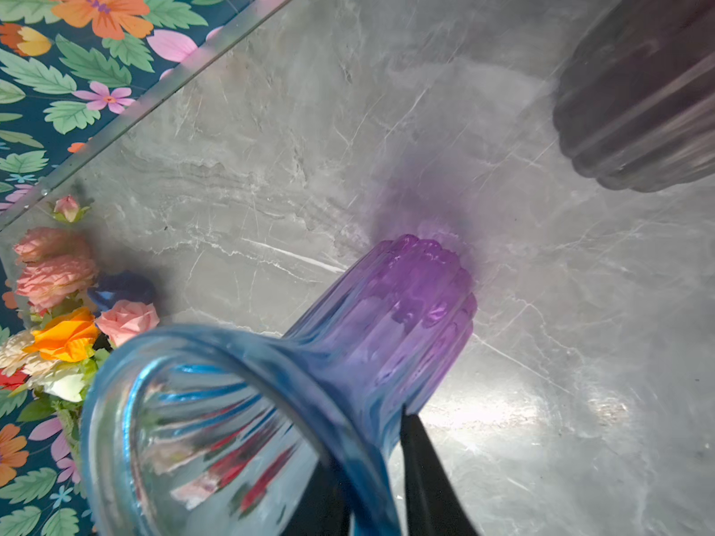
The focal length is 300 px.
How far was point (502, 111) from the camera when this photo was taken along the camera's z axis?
0.22 m

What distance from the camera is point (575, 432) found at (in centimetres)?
23.9

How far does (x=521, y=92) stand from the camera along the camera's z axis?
0.702ft

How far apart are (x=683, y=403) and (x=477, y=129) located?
0.24m

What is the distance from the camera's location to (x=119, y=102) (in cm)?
40.0

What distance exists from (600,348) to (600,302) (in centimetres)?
3.5

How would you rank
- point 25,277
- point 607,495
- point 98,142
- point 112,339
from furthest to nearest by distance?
point 98,142
point 25,277
point 112,339
point 607,495

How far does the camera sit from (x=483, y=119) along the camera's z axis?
0.23 m

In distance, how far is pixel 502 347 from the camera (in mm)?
251

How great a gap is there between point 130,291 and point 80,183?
192mm

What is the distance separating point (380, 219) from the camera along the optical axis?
0.28m

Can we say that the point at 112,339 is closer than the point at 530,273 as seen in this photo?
No

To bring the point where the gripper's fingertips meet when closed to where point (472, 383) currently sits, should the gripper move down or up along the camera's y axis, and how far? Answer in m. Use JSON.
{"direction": "down", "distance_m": 0.049}

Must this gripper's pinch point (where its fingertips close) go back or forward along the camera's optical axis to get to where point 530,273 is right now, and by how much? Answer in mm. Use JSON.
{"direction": "forward", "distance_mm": 137}

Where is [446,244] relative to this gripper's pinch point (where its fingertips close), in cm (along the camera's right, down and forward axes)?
(7.3, -6.7, 16.0)

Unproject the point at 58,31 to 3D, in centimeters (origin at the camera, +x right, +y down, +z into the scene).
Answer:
(-27.9, -20.7, 29.5)

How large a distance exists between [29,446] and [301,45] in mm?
844

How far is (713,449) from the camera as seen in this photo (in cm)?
20.2

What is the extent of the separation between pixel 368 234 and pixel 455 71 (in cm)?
14.5

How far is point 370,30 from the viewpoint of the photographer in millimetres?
252

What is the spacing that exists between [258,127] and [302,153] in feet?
0.20

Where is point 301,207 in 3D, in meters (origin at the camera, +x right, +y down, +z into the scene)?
(-0.055, -0.059, 0.311)

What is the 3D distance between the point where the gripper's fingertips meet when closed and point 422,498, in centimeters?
3.4

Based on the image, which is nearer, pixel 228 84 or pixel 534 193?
pixel 534 193

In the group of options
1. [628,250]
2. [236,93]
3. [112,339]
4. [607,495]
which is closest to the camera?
[628,250]

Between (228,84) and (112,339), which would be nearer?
(228,84)

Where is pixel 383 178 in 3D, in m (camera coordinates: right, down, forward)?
(0.025, -0.076, 0.270)
